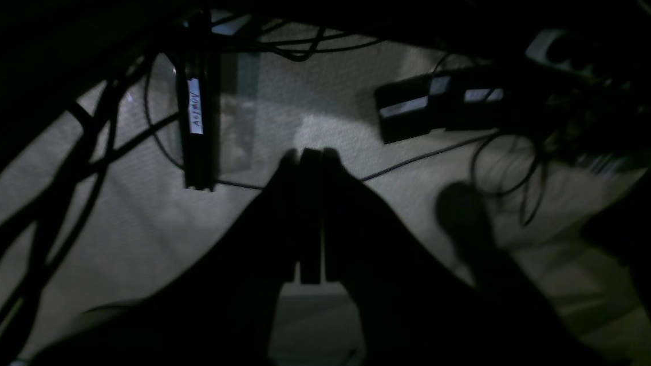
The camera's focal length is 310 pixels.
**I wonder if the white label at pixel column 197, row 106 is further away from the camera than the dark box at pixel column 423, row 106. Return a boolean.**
False

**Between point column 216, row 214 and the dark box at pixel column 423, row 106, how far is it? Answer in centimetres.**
44.6

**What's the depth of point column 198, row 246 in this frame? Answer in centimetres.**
67.2

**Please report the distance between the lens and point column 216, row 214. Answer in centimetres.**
62.7

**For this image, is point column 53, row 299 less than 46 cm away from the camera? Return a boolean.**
False

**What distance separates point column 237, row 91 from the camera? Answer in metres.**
0.543

